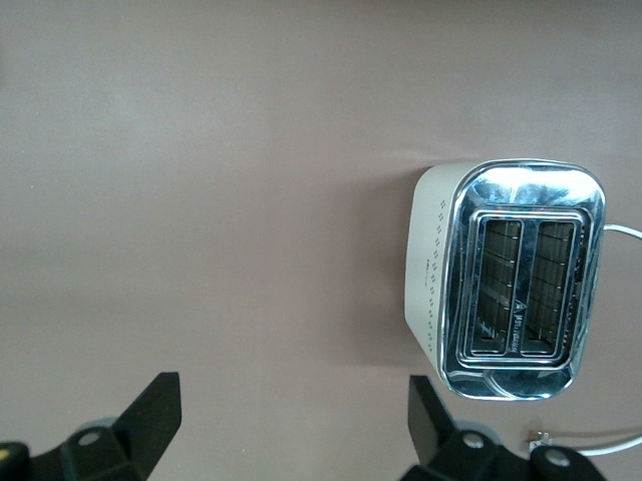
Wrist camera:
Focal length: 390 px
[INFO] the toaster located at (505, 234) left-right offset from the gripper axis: 19.4 cm right
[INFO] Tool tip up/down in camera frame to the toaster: up
